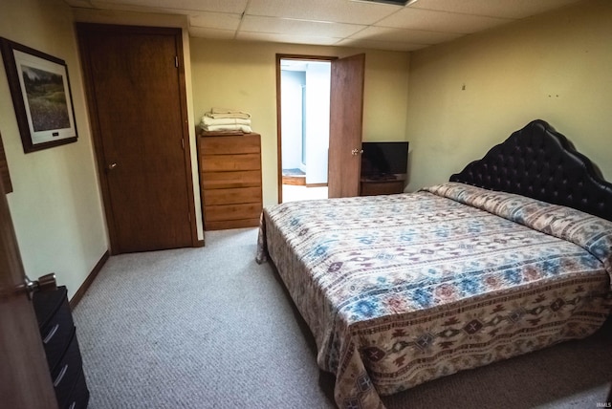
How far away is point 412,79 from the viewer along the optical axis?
14.3 feet

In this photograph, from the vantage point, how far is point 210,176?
3.71 meters

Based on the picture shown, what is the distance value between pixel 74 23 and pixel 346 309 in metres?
3.16

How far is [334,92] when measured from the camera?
4.30m

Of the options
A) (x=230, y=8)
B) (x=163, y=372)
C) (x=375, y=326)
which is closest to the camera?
(x=375, y=326)

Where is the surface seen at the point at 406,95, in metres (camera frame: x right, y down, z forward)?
(1.39, -1.51, 4.49)

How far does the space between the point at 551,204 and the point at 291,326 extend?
220 centimetres

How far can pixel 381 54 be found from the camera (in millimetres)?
4285

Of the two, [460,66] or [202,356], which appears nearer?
[202,356]

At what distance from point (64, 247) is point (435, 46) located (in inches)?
165

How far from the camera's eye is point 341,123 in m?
4.23

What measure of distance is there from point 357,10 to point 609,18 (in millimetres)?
1740

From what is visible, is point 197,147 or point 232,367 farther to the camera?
point 197,147

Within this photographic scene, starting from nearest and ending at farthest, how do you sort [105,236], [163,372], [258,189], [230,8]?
[163,372]
[230,8]
[105,236]
[258,189]

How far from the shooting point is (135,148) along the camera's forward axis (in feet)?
10.1

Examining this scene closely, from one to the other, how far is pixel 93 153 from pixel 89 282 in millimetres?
1162

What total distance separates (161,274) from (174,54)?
197 cm

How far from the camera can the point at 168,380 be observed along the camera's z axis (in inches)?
66.5

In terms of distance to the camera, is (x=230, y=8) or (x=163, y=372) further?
(x=230, y=8)

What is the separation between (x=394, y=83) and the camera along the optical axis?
4.41m

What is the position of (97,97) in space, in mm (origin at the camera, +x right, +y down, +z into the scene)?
(-1860, -949, 2906)

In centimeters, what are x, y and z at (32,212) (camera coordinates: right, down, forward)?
(-157, 5, 188)

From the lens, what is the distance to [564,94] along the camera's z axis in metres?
2.54
